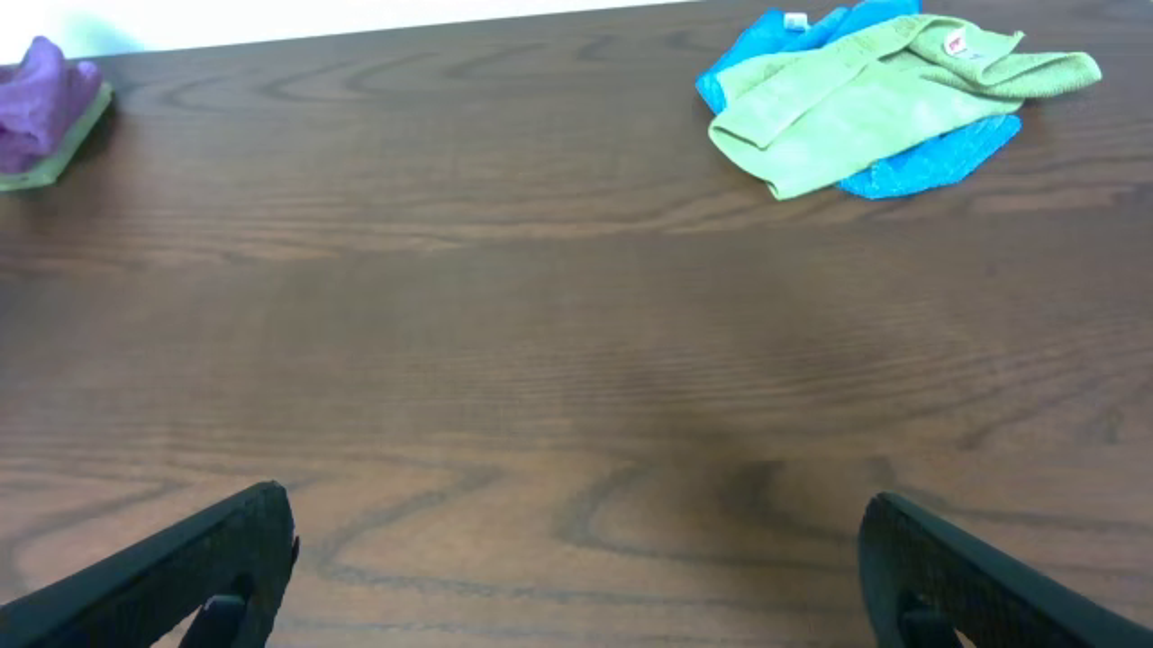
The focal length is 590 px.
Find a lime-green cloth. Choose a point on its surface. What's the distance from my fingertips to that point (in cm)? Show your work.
Where the fingertips would meet: at (570, 536), depth ≈ 9.5 cm
Lime-green cloth: at (847, 101), depth ≈ 46.5 cm
Forward = object depth − fingertip depth = 46.5 − 9.5 = 37.0 cm
Right of the fingertips ≈ 22.1 cm
Down from the fingertips ≈ -21.1 cm
Distance = √(forward² + right² + down²) = √(37.0² + 22.1² + (-21.1)²) = 48.0 cm
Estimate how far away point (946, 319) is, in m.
0.37
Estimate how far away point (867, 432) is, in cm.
32.9
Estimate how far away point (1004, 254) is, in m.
0.39
